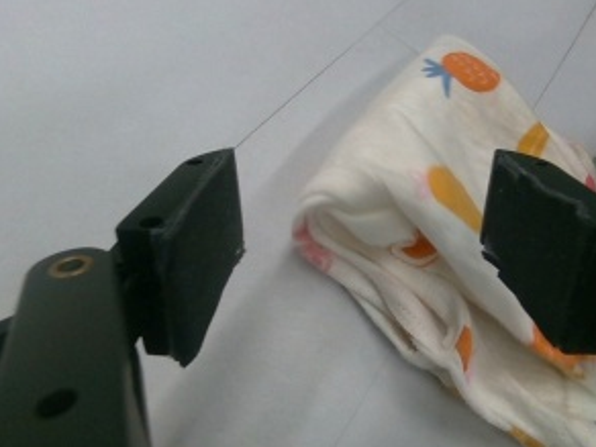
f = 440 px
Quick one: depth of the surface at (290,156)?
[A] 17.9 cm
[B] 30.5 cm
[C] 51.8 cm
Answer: A
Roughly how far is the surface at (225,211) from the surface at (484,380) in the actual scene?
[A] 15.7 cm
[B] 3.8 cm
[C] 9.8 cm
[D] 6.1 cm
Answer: C
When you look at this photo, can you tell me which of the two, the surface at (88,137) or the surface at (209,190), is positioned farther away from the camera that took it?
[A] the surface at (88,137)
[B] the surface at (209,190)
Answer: A
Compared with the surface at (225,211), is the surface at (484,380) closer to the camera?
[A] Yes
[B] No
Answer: B
